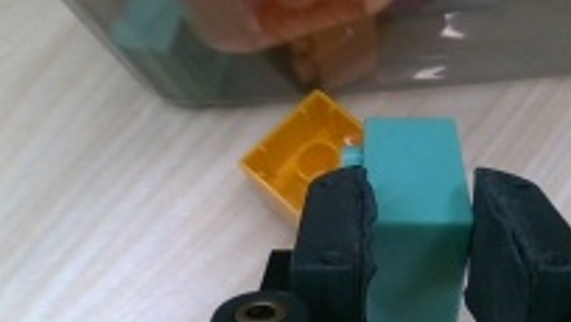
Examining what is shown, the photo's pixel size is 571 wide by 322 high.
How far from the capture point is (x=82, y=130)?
21.4 centimetres

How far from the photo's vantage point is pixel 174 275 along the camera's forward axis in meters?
0.184

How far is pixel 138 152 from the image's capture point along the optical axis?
206 millimetres

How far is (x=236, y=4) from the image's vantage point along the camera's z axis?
0.155 metres

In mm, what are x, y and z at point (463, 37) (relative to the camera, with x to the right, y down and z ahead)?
(50, -34, 166)

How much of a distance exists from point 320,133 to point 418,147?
0.067m

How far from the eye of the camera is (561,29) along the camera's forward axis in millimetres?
162

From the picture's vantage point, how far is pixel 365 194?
0.095 metres

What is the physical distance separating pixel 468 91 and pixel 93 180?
0.124 m

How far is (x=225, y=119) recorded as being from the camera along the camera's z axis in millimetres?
206

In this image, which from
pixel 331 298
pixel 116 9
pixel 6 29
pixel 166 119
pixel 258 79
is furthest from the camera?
pixel 6 29

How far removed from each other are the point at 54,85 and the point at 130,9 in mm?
78

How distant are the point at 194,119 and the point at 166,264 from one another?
0.050m

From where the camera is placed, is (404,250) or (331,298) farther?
(404,250)

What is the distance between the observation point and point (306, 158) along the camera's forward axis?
172 millimetres

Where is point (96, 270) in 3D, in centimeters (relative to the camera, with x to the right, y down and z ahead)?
(-5.6, 3.3, 19.0)

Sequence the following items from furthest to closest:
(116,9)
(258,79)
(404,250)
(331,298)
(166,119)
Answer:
1. (166,119)
2. (258,79)
3. (116,9)
4. (404,250)
5. (331,298)

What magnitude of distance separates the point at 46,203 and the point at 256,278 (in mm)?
74

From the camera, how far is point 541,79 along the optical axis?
0.626 feet

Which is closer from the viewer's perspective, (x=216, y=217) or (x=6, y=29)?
(x=216, y=217)

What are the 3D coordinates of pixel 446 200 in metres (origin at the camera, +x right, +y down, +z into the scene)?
(0.027, 0.007, 0.100)
